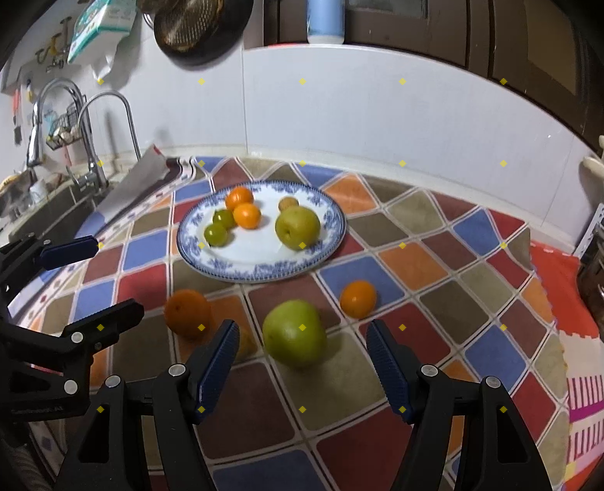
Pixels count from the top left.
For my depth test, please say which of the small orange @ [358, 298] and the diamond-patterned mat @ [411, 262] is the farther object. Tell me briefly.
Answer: The diamond-patterned mat is the more distant one.
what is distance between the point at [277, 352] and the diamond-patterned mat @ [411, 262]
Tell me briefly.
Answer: Roughly 19.2 cm.
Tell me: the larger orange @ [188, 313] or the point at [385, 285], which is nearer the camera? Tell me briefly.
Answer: The larger orange @ [188, 313] is nearer the lens.
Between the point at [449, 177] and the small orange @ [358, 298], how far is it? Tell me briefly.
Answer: That's roughly 27.8 cm.
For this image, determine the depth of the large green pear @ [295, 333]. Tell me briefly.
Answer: It's 14.7 cm away.
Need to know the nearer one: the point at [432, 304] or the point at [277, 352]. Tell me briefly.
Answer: The closer one is the point at [277, 352].
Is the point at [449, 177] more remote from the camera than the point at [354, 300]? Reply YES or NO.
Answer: YES
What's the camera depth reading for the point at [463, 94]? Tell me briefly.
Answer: Depth: 23.3 cm.
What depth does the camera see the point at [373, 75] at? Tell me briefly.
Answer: I'd estimate 27.0 cm.
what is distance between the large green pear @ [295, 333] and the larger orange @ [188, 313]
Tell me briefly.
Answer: 8.8 cm or so.
